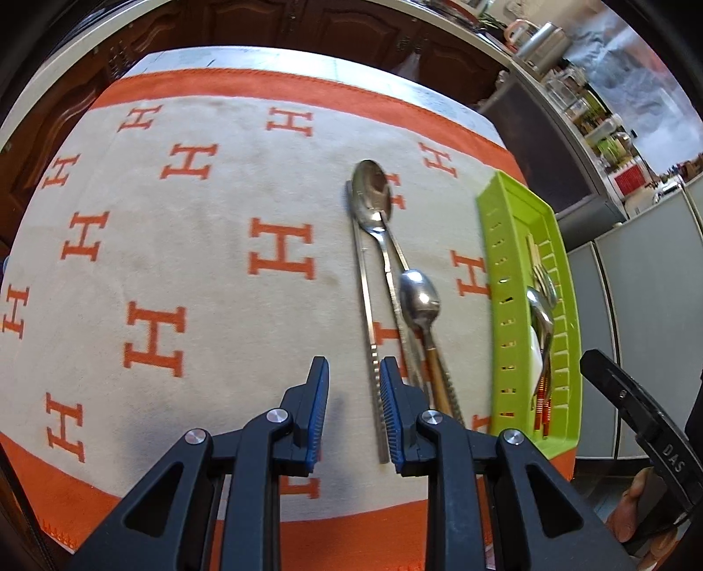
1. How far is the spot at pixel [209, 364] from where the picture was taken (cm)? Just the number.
14.9
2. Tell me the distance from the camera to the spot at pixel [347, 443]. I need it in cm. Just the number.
16.1
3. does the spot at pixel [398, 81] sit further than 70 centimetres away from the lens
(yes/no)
no
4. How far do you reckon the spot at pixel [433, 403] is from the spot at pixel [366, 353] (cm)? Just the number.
6.8
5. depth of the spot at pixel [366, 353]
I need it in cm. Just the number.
18.4
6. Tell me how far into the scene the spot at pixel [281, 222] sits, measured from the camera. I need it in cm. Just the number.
19.2
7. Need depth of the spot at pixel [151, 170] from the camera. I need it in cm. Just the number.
16.6
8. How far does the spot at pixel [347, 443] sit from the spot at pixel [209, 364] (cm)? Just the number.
10.3
